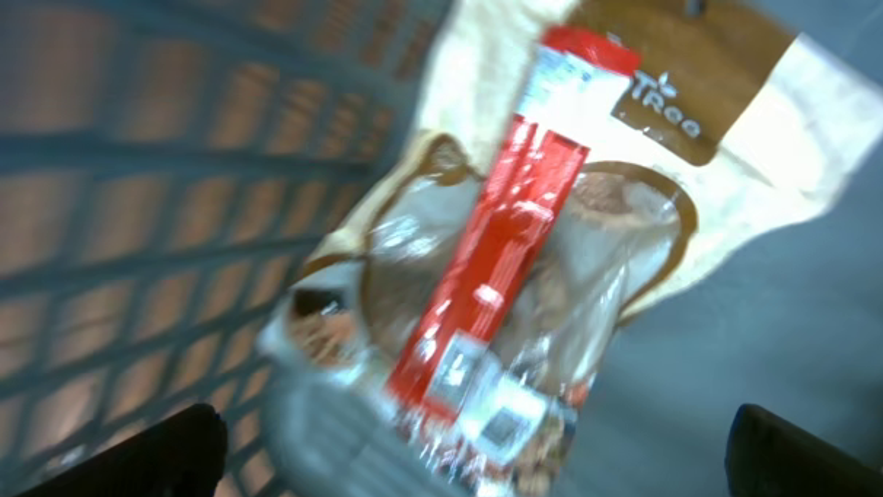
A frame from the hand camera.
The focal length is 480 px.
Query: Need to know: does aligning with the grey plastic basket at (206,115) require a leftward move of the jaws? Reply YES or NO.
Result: YES
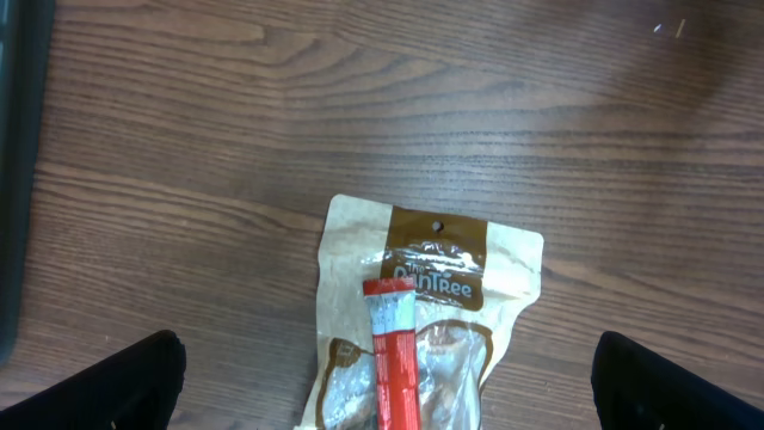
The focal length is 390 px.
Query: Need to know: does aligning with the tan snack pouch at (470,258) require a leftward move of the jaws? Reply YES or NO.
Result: NO
